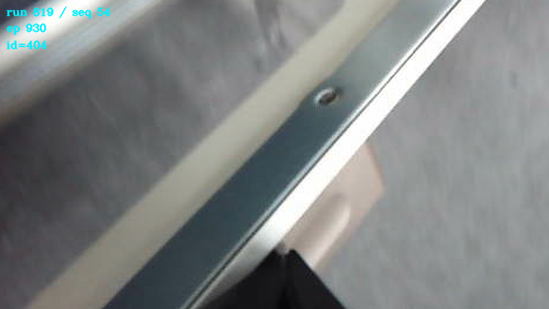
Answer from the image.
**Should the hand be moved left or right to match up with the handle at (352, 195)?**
For the handle at (352, 195), it's right.

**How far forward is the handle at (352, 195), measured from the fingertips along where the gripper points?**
About 4.6 centimeters, forward only.

